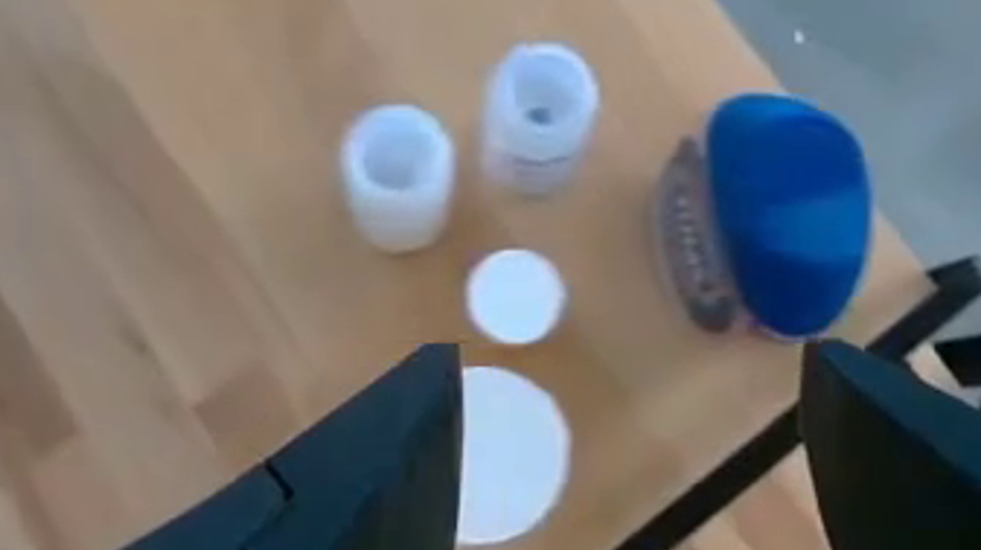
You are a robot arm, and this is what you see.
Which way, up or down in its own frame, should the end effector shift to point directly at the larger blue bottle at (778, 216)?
down
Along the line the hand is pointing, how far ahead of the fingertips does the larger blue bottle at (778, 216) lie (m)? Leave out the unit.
0.136
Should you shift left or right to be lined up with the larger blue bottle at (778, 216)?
right
